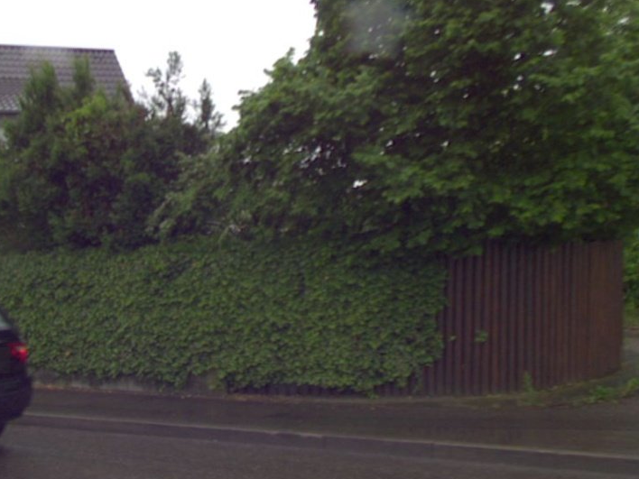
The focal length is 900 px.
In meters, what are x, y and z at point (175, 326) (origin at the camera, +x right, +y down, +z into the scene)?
(-1.81, 1.06, 11.24)

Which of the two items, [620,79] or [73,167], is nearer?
[620,79]

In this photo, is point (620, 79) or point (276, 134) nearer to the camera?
point (620, 79)

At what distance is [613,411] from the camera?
1007 cm

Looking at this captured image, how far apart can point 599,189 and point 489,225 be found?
1199 millimetres

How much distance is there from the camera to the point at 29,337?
23.6 feet

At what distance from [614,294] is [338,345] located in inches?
136

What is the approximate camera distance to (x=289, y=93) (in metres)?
10.2

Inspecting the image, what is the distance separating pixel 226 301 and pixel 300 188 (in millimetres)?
1644

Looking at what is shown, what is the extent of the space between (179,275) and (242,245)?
88 centimetres

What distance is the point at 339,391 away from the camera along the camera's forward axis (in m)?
10.8

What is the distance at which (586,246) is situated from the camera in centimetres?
1130

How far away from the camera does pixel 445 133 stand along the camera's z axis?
10.5 meters

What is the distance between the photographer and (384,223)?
10800 mm

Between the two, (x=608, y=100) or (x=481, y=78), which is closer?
(x=608, y=100)

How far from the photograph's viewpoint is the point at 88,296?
11963 millimetres

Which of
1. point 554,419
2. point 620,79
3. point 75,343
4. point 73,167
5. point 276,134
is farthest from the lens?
point 73,167

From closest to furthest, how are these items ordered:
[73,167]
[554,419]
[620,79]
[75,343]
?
[75,343], [554,419], [620,79], [73,167]

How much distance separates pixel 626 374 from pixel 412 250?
118 inches

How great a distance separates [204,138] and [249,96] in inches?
69.3

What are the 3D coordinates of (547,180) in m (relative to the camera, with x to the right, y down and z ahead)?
(2.42, -0.60, 10.61)

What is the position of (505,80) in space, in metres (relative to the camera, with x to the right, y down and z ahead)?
(1.91, -1.63, 10.25)

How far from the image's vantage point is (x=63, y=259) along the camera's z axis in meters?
12.1
